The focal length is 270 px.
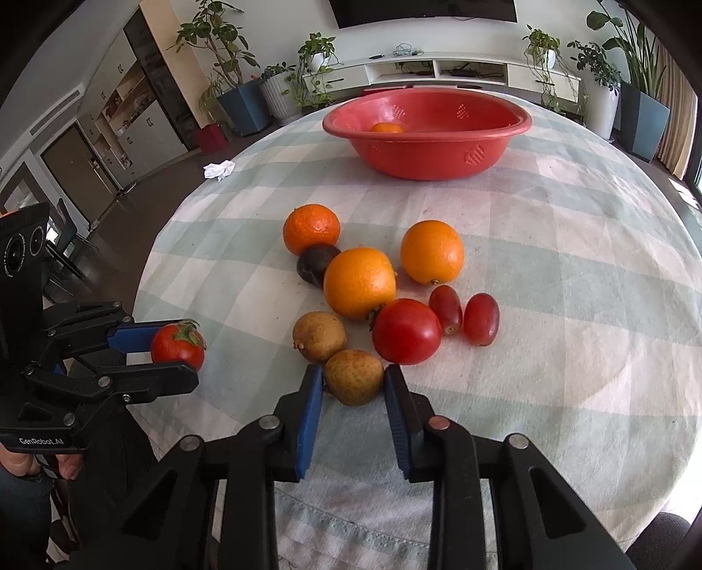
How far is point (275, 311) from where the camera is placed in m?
0.172

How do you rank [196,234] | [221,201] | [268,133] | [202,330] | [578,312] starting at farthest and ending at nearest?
1. [268,133]
2. [221,201]
3. [196,234]
4. [202,330]
5. [578,312]

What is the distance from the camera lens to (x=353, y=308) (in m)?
0.134

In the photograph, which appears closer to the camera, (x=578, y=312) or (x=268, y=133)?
(x=578, y=312)

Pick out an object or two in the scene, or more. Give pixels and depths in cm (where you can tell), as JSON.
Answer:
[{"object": "red bowl", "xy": [438, 162], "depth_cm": 17.2}, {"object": "orange fruit", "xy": [385, 128]}, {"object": "dark plum", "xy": [316, 262], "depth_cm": 16.0}, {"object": "brown round fruit", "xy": [353, 382], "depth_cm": 11.3}, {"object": "crumpled white tissue", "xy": [218, 168], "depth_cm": 32.3}, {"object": "red tomato", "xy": [406, 332], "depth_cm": 11.5}]

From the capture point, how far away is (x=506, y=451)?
0.209ft

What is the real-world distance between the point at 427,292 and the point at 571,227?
0.135 metres

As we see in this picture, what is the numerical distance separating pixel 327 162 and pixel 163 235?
23.5 centimetres

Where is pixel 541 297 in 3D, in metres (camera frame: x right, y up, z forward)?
(0.112, 0.005, 0.130)

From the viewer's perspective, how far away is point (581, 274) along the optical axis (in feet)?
0.421

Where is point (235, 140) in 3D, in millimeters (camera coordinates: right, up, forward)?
(-1190, 1674, 2189)

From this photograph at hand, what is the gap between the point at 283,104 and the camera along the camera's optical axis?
5.697 feet

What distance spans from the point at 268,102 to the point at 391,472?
254.8cm

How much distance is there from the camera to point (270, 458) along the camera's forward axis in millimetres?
67

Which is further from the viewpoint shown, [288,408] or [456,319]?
[456,319]

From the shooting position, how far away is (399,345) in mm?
116

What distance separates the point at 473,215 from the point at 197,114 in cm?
325.2

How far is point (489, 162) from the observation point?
0.584 ft
